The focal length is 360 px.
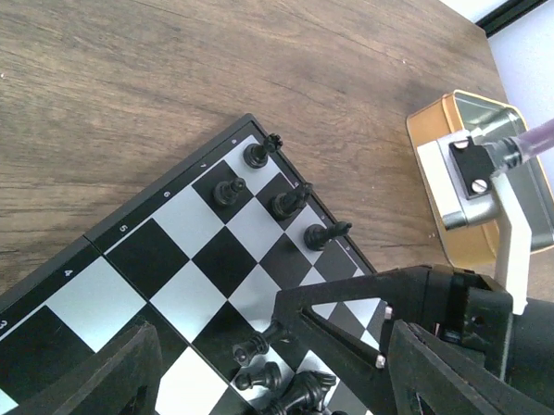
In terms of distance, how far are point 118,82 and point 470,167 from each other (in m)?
0.21

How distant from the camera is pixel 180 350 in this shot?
0.18m

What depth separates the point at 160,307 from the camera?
0.19 m

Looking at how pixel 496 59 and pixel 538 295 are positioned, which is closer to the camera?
pixel 538 295

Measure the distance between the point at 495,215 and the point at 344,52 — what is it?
0.969 feet

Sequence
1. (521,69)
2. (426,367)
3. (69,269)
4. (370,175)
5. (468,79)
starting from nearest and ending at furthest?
(426,367)
(69,269)
(370,175)
(468,79)
(521,69)

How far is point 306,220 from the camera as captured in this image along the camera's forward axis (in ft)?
0.86

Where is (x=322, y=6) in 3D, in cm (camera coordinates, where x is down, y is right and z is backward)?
(-21.6, 4.9, -39.2)

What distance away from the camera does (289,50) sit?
13.21 inches

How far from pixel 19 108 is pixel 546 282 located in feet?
2.06

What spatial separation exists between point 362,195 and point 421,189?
101 mm

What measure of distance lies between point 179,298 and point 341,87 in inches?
10.54

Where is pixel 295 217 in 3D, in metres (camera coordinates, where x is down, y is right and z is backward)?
(0.007, 0.013, -0.257)

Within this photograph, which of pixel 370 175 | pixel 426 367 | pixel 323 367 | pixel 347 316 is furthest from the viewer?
pixel 370 175

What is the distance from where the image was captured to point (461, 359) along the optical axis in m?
0.07

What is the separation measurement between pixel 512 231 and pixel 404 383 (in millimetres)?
82

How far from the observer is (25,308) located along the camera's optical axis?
0.15 metres

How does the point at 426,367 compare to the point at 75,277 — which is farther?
the point at 75,277

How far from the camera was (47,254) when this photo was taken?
178 millimetres

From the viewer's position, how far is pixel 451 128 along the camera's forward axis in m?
0.37

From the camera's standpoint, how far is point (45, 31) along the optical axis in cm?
21.1

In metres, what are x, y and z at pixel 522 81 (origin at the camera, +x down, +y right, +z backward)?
(-0.231, 0.452, -0.671)

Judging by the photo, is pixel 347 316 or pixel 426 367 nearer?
pixel 426 367
